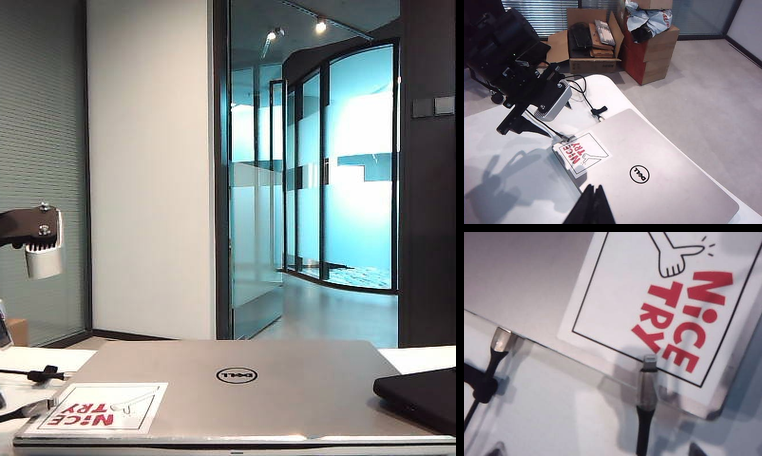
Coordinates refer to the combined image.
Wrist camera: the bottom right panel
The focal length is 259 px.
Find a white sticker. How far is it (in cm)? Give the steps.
Location: (677, 292)
Opposite edges: (592, 243), (749, 311)
Span in pixels = √((749 - 592)² + (311 - 243)²) = 171 px
Physical span ≈ 9.0 cm
Distance from the camera = focal length × physical span / span in pixels = 259 × 9.0 / 171 = 13.6 cm
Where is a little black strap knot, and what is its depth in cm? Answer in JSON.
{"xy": [478, 379], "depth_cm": 19.2}
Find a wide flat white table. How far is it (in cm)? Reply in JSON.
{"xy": [567, 442], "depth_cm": 16.6}
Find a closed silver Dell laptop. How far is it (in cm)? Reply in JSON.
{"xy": [510, 269], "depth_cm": 16.7}
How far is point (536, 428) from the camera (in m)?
0.176
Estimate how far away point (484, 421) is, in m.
0.193
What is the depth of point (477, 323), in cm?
20.2
